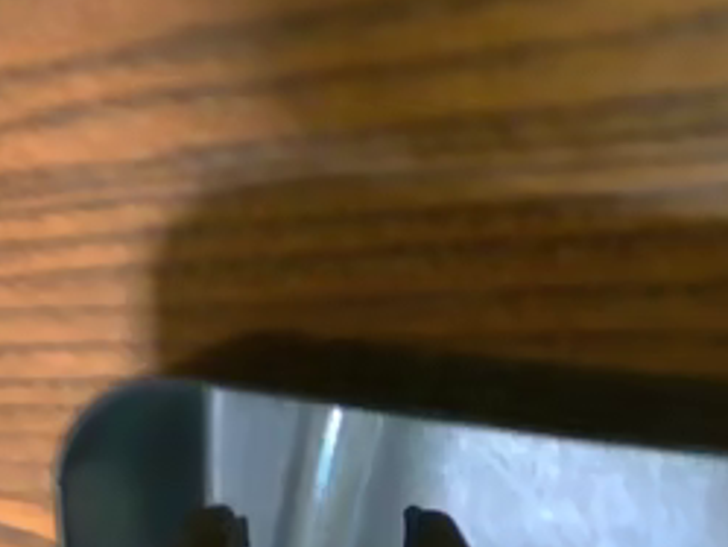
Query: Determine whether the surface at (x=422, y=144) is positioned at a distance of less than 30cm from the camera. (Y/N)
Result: Y
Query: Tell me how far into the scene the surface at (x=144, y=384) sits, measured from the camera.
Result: Around 18.0cm
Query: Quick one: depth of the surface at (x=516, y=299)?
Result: Around 17.2cm
